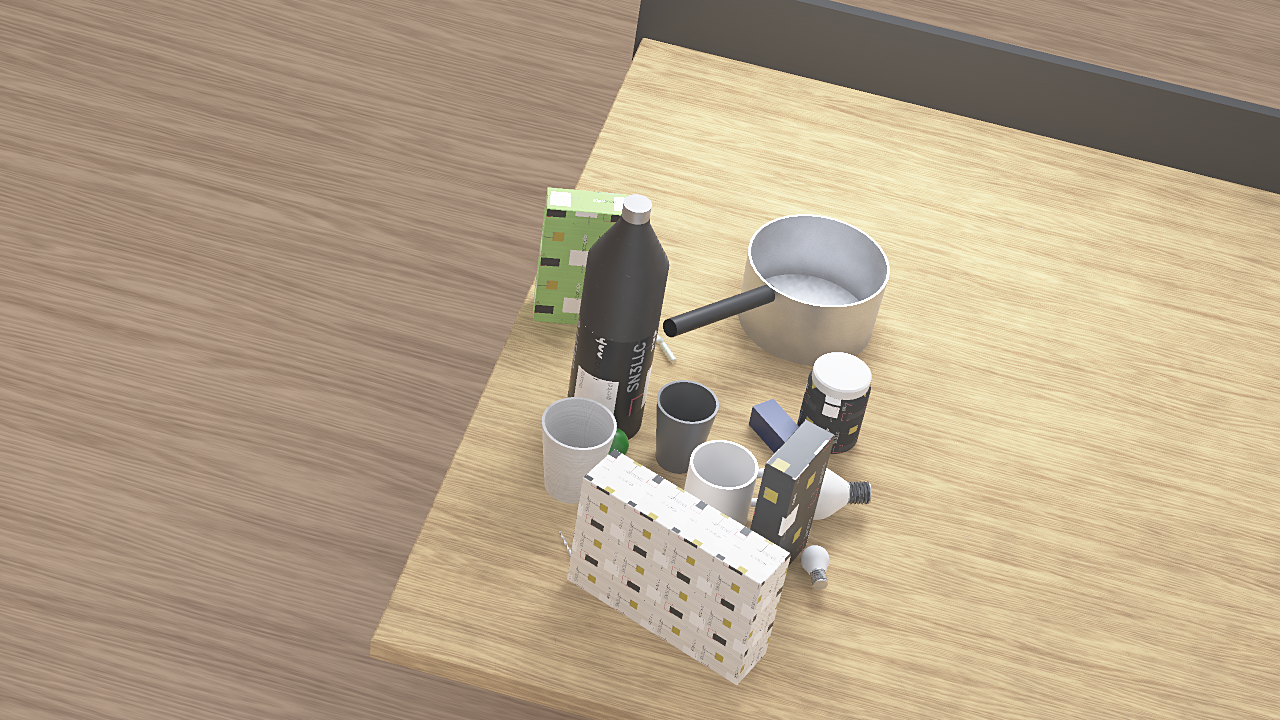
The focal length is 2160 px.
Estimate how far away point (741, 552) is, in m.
2.119
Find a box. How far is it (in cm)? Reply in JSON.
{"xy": [792, 488], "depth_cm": 219.0}
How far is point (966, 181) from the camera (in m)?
2.879
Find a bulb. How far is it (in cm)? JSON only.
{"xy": [816, 565], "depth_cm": 229.8}
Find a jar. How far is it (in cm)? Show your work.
Pixel: (837, 398)
Edges: (804, 395), (865, 410)
Apparent size = sqrt((865 - 804)^2 + (410 - 395)^2) = 63 px
True size: about 6.9 cm
Depth = focal length * true size / apparent size = 2160 * 6.9 / 63 = 236.6 cm
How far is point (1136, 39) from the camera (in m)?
4.837
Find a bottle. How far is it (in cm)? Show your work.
Pixel: (620, 316)
Edges: (580, 307), (659, 321)
Apparent size = sqrt((659 - 580)^2 + (321 - 307)^2) = 80 px
True size: about 8.6 cm
Depth = focal length * true size / apparent size = 2160 * 8.6 / 80 = 232.2 cm
